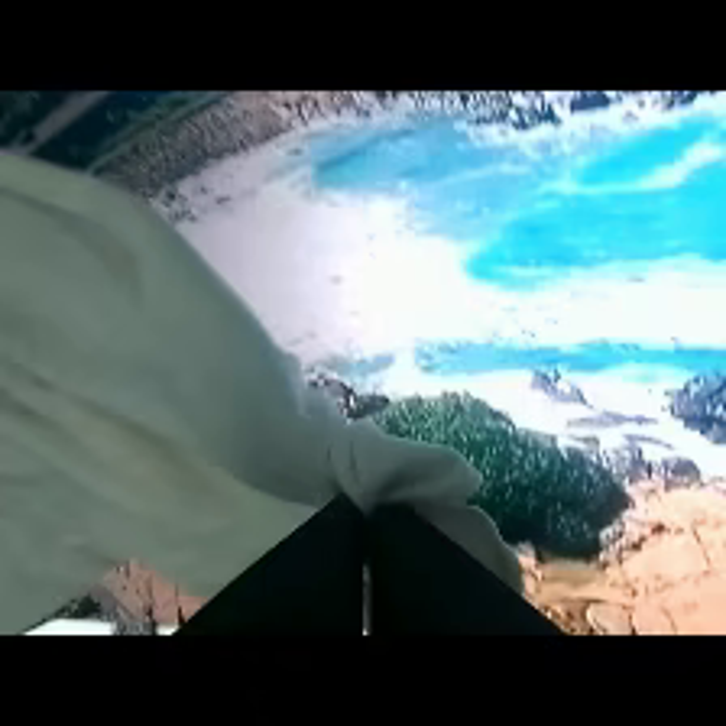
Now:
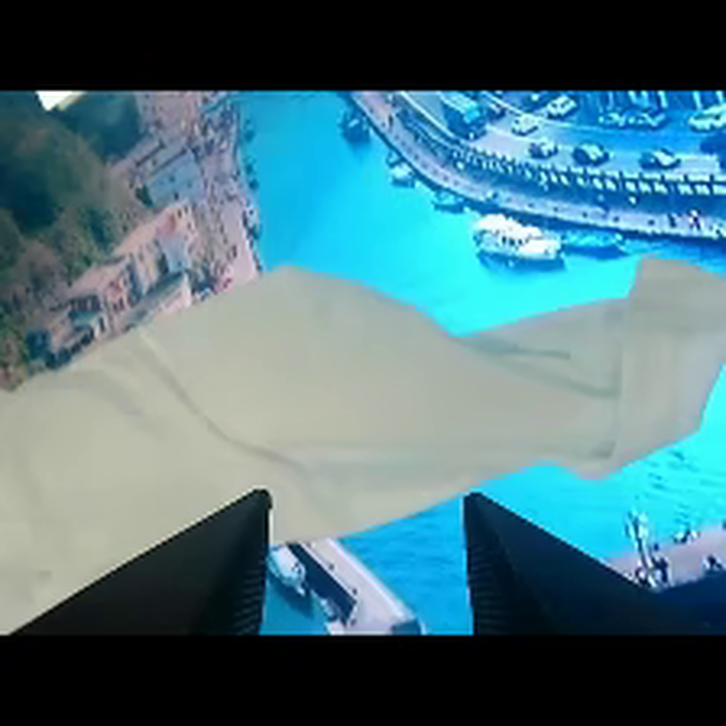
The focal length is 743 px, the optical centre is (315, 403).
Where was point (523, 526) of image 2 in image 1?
on the gripper
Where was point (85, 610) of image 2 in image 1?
on the gripper
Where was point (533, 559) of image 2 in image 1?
on the gripper
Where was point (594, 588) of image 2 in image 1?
on the gripper
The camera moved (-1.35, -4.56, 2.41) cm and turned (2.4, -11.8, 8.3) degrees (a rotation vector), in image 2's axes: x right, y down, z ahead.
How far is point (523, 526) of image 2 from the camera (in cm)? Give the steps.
In image 1: it moves with the camera, so can't triangulate
Depth ~ 14.2 cm
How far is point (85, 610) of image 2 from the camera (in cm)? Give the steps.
In image 1: it moves with the camera, so can't triangulate
Depth ~ 10.4 cm
